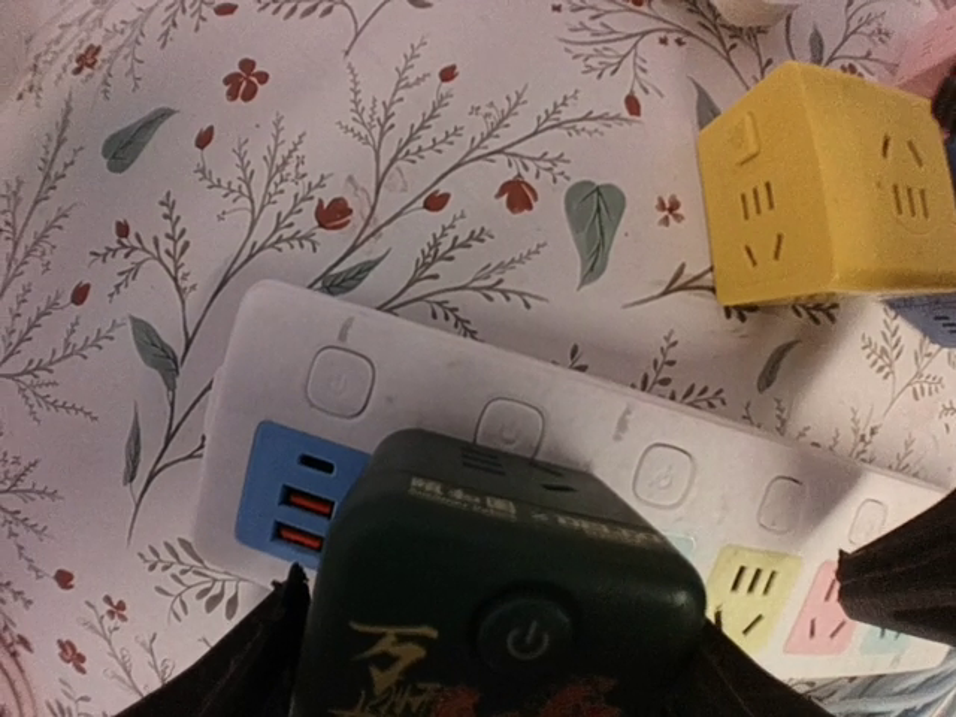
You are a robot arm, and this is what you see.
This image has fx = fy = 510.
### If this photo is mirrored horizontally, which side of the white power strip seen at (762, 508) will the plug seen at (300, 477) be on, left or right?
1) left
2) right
2)

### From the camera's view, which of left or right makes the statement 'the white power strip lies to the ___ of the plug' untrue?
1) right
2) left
2)

